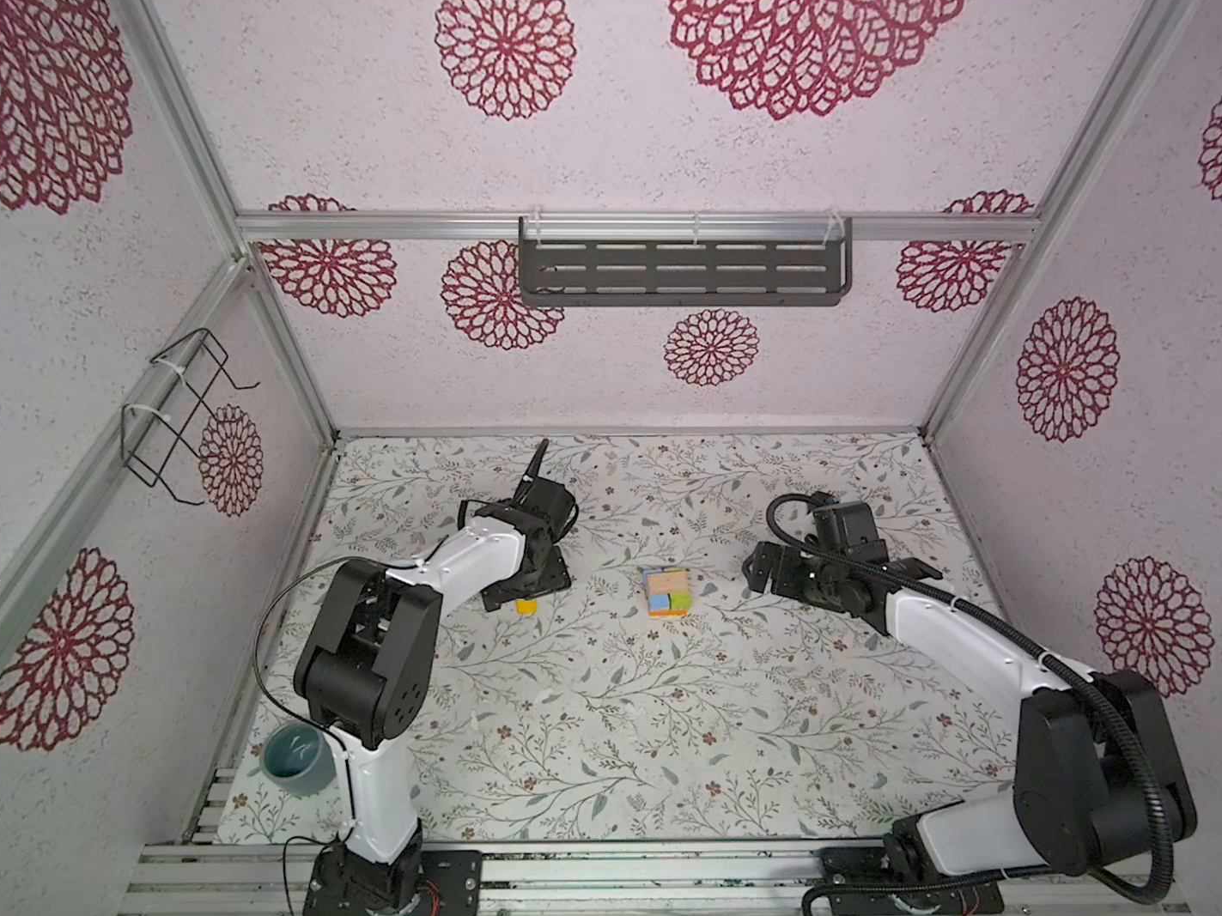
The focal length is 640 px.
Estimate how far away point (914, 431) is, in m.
1.271
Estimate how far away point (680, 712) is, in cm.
89.4
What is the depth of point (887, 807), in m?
0.815
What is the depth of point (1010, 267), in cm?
100.9
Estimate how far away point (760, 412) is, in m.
1.269
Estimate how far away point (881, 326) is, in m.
1.114
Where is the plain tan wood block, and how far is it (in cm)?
(672, 582), 96.9 cm
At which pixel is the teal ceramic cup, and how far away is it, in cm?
(294, 756), 83.9 cm
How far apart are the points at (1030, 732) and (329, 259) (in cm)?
106.2
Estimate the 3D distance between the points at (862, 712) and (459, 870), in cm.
56.6
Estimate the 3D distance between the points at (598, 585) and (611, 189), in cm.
59.6
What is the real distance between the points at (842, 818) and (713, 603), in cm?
33.4
